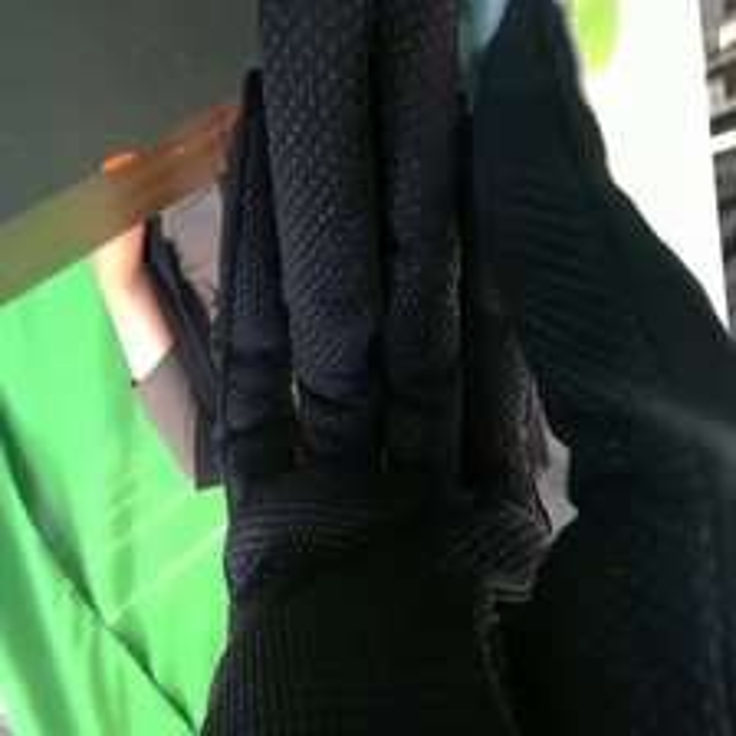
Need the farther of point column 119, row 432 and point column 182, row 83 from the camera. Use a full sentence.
Given point column 119, row 432 and point column 182, row 83, the farther one from the lens is point column 119, row 432.
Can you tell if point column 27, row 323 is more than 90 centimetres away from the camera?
yes
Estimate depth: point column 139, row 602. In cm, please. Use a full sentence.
In camera coordinates, point column 139, row 602 has a depth of 119 centimetres.
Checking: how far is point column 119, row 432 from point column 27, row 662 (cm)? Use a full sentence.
The actual distance between point column 119, row 432 and point column 27, row 662 is close to 43 centimetres.
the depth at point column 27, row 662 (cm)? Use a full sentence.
The picture puts point column 27, row 662 at a depth of 109 centimetres.
